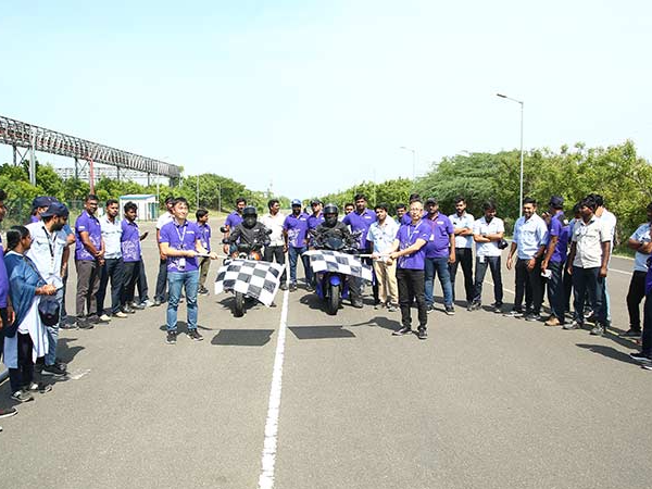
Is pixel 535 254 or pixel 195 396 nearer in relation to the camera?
pixel 195 396

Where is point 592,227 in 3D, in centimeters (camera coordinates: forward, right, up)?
(815, 398, 25)

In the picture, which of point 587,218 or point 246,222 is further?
point 246,222

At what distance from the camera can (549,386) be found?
558 centimetres

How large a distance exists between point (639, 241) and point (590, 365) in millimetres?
2271

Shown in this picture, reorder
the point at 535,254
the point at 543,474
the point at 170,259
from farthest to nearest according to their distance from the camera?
the point at 535,254, the point at 170,259, the point at 543,474

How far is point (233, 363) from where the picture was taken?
21.2 ft

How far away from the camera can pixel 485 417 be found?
15.5 feet

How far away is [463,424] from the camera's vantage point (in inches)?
180

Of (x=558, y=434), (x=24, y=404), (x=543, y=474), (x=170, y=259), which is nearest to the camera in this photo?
(x=543, y=474)

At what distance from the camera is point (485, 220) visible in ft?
35.0

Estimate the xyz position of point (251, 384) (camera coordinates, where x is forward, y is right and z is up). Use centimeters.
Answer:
(565, -77, -144)

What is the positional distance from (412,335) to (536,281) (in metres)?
2.68

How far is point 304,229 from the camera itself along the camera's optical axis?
12.9 meters

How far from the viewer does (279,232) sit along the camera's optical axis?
1255cm

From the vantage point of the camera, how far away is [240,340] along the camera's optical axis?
25.1ft

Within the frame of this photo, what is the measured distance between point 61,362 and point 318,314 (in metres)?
4.38

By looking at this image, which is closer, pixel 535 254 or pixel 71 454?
pixel 71 454

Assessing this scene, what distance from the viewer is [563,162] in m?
33.0

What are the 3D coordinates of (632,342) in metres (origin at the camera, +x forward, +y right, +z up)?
(7.61, 4.30, -1.38)

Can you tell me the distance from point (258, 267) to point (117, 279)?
2.55m

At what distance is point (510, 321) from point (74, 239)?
690 cm

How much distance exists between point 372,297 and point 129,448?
8.23m
